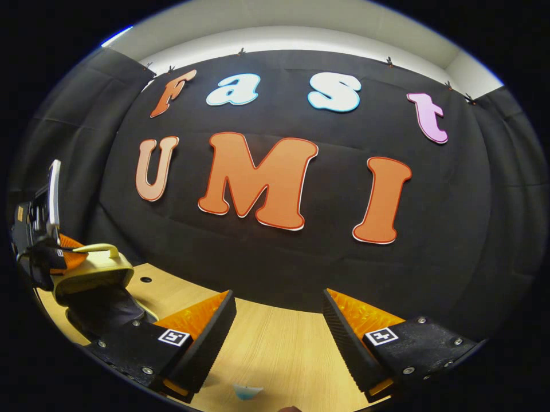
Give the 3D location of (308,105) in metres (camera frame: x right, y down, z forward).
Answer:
(0.105, -0.365, 0.514)

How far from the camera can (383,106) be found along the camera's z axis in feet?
1.532

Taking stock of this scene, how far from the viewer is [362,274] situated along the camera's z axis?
1.634ft

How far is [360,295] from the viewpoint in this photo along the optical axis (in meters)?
0.509

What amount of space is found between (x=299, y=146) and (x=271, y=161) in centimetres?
9.0

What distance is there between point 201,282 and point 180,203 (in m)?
0.346

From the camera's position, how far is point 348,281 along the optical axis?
51.0 cm

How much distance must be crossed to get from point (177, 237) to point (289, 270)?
42.2 cm

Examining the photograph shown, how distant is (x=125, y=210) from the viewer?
656mm

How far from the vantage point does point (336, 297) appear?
11.8 centimetres

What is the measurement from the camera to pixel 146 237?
64.5 cm

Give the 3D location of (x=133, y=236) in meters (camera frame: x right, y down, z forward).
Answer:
(-0.636, 0.137, 0.660)

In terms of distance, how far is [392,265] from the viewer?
0.477m

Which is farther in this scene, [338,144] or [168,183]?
[168,183]

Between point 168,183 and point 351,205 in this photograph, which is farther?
point 168,183

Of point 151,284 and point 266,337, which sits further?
point 151,284

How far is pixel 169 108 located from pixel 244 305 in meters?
0.974
